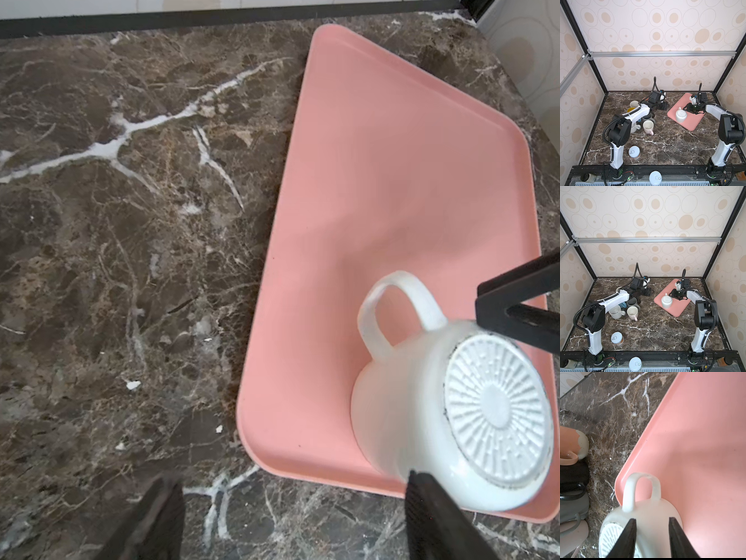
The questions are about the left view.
(1) Where's the tray at (373, 179) relative to you, gripper frame, all three ways, in cm? Just the number. Use signs: + is right and up and forward.
Solution: [+7.4, +1.4, +27.6]
(2) On which side, left or right, of the fingers is the mug at (448, 412)?
Solution: right
(3) What's the approach distance from the fingertips to the mug at (448, 412), in cm? Just the number.
Solution: 7.4
